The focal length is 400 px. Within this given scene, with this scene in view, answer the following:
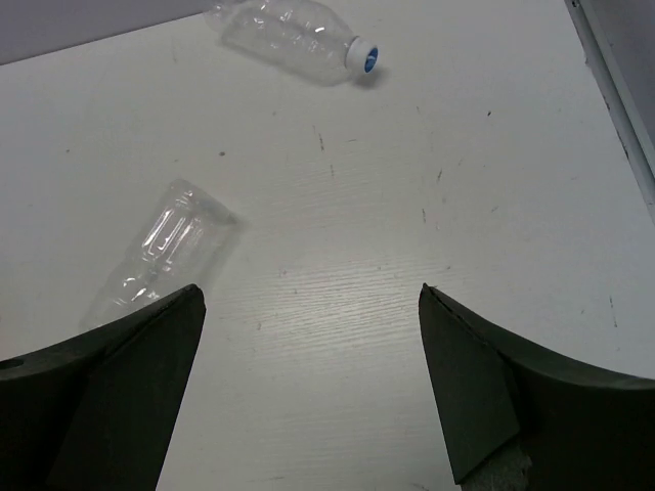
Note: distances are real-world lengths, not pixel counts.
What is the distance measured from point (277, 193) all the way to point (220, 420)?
223 millimetres

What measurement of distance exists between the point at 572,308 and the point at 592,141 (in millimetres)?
160

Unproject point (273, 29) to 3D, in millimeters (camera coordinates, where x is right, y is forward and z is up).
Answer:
(-65, 477, 267)

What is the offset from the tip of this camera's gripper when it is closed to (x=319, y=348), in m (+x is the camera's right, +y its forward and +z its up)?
(-0.001, 0.209, -0.070)

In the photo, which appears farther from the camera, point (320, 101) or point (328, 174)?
point (320, 101)

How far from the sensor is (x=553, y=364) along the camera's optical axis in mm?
79

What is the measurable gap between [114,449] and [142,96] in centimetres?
50.0

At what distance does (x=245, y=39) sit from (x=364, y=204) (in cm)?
26.9

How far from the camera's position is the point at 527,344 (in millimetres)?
93

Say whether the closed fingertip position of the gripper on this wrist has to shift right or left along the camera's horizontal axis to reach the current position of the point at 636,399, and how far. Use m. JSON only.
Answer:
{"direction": "right", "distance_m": 0.042}

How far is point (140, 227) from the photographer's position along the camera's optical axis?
1.421ft

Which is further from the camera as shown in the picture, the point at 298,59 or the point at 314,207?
the point at 298,59

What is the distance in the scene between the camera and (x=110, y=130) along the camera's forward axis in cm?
48.3

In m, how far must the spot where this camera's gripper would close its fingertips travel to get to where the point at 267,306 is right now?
0.238

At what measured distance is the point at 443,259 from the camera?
0.361 meters

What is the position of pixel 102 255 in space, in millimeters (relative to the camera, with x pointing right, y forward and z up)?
(-244, 432, -4)

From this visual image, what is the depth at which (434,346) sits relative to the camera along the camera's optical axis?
0.425 feet

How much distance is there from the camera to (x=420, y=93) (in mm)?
417

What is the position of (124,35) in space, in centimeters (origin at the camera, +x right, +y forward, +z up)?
(-27.1, 52.8, 28.9)

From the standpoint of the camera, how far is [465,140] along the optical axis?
39.2 centimetres

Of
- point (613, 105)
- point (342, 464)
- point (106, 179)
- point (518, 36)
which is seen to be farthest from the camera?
point (106, 179)

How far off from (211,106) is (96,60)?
19.9cm

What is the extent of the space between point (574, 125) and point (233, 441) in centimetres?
42.7

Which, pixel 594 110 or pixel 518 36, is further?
pixel 518 36

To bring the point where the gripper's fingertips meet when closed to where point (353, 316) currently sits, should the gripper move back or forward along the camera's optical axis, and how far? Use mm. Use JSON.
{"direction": "forward", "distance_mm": 212}

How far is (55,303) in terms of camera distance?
425 mm

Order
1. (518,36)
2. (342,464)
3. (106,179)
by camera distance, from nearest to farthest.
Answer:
(342,464) → (518,36) → (106,179)
